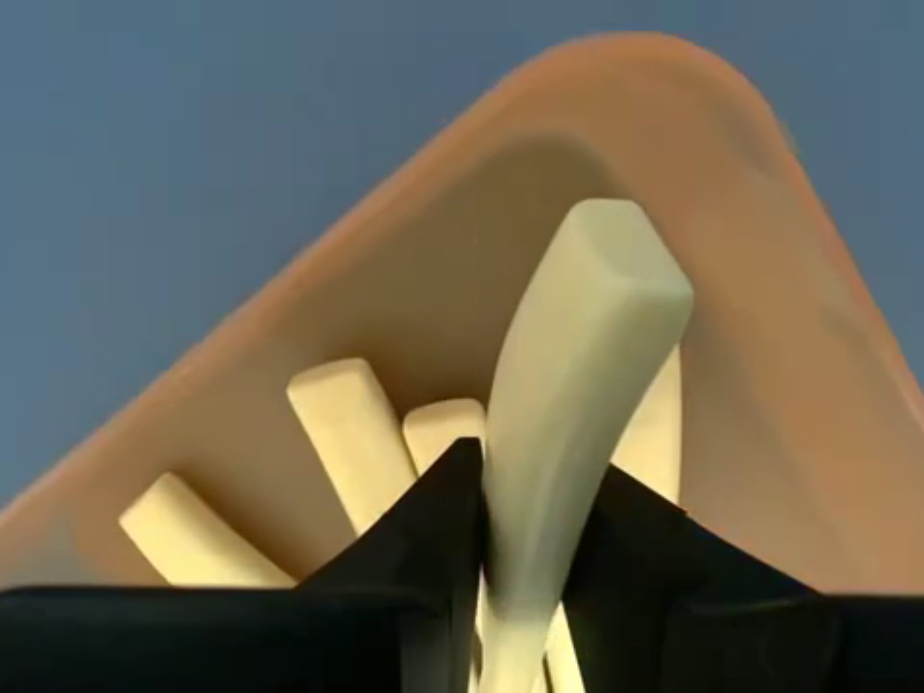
Aligning the TCP with the orange tray @ 824,482 requires a shift to the right.
From where the picture was taken, the orange tray @ 824,482 is about 148 millimeters away.
From the wrist cam's viewpoint, getting the tool on the orange tray @ 824,482 means going down.
